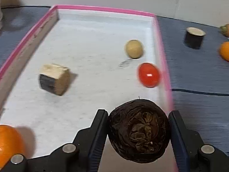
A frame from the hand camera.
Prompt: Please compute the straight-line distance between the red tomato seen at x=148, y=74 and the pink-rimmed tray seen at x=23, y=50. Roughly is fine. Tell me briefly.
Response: ~171 millimeters

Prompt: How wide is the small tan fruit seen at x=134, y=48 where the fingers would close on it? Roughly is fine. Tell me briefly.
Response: About 26 millimeters.

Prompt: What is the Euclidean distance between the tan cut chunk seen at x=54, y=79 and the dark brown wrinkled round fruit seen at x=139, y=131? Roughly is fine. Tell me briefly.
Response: I get 112 millimeters.

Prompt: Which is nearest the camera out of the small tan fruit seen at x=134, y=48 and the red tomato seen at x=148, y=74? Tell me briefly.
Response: Pretty sure it's the red tomato.

